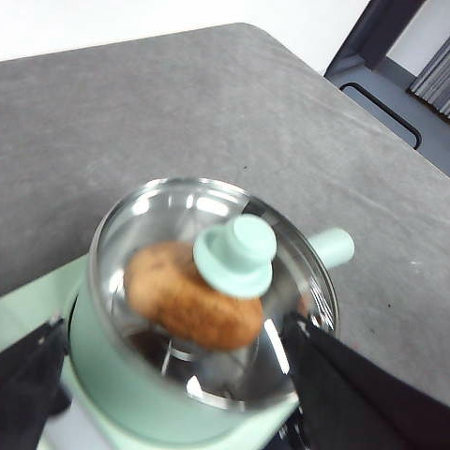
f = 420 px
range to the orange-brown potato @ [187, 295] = 24.9 cm.
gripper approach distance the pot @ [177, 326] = 10.4 cm.
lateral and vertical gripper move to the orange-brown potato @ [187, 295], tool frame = 0.6 cm to the right, then 5.5 cm down.
